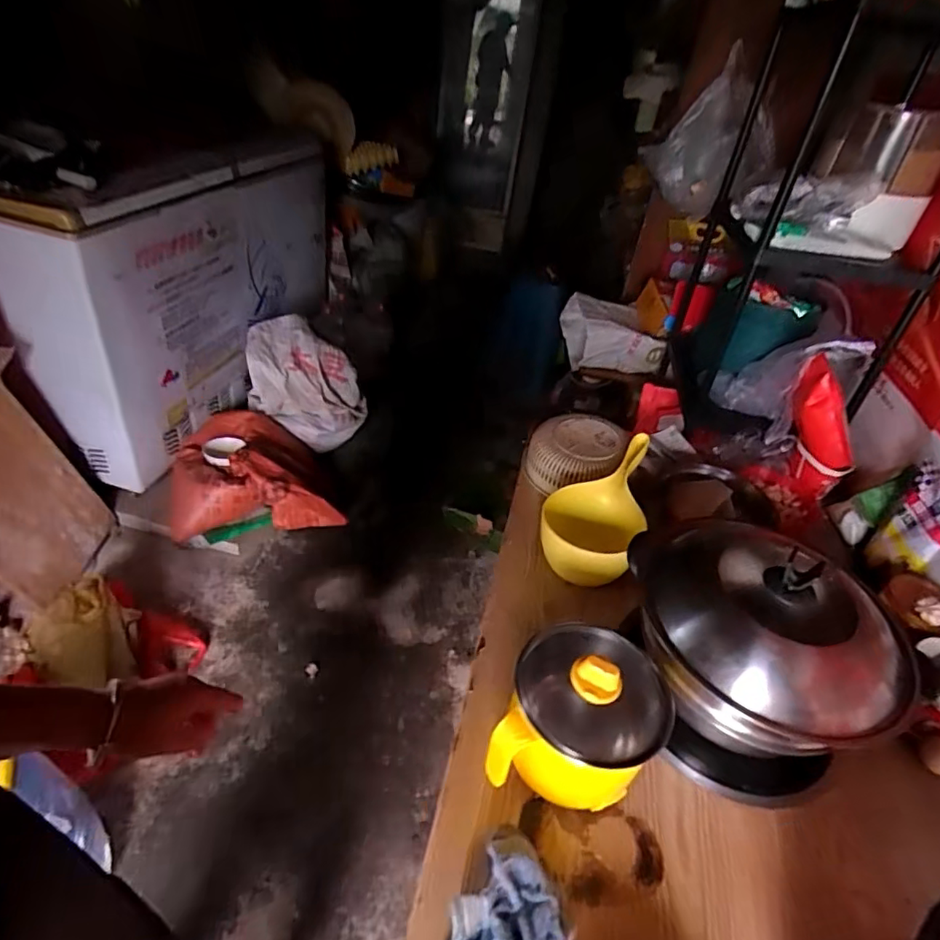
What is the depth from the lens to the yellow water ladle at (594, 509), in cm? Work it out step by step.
Opposite edges: (647, 435), (567, 582)
Actual size across the view ≈ 29.1 cm
Apparent size = sqrt((647 - 567)^2 + (582 - 435)^2) = 167 px
Focal length ≈ 560 px
Depth = focal length * actual size / apparent size = 560 * 29.1 / 167 = 97.6 cm
